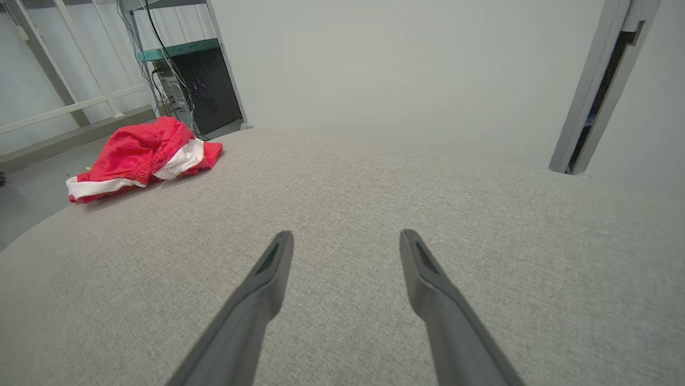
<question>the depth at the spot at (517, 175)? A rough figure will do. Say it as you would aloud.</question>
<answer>twenty-nine centimetres</answer>
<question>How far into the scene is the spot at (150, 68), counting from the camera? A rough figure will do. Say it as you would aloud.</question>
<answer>one hundred thirty centimetres</answer>
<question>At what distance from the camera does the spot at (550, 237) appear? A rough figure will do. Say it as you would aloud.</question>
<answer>twenty-one centimetres</answer>
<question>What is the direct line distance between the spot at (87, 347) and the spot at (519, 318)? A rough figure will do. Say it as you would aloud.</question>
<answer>twenty-nine centimetres</answer>
